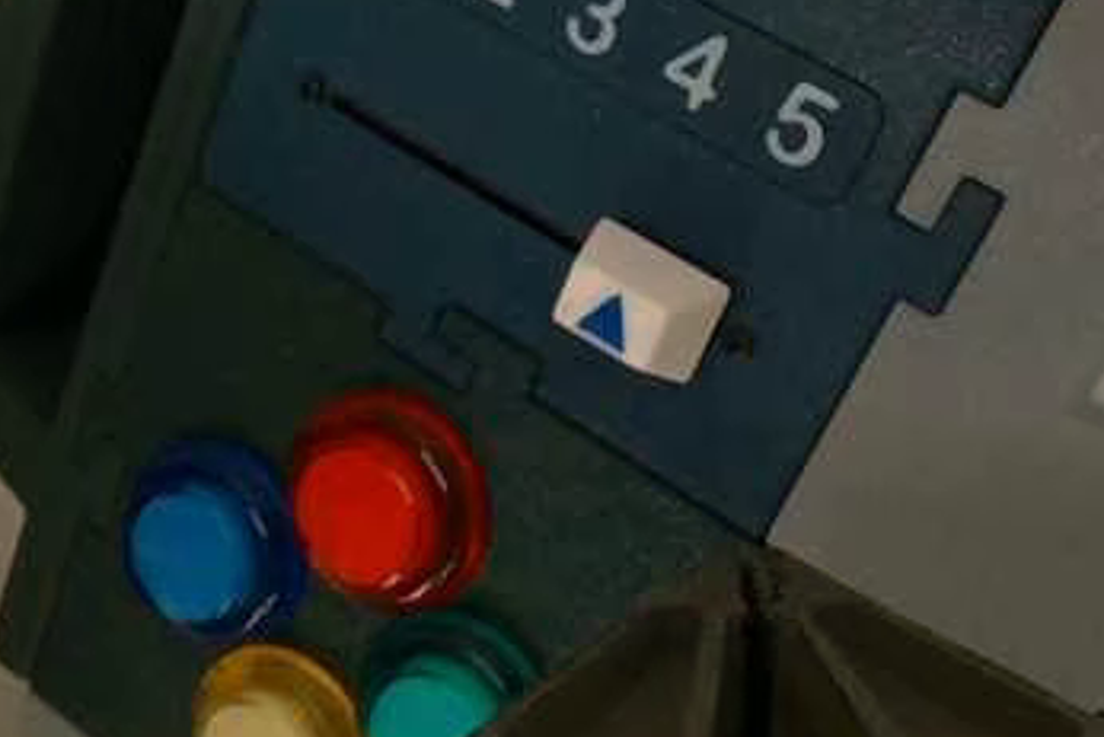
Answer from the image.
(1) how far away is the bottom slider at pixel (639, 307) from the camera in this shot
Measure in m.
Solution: 0.163
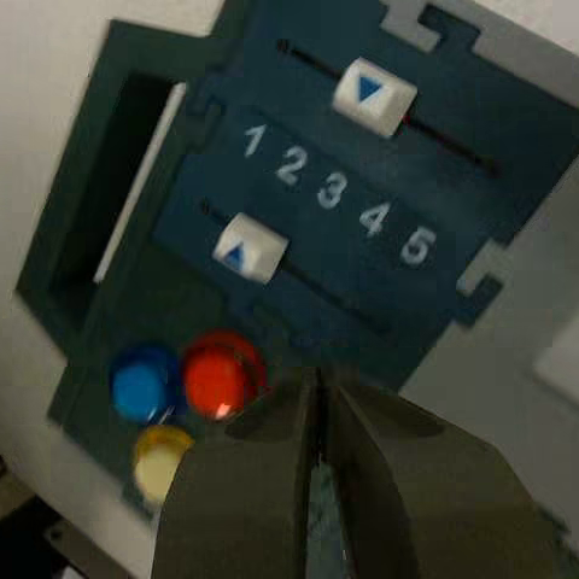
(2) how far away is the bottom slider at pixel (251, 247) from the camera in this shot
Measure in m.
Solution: 0.152
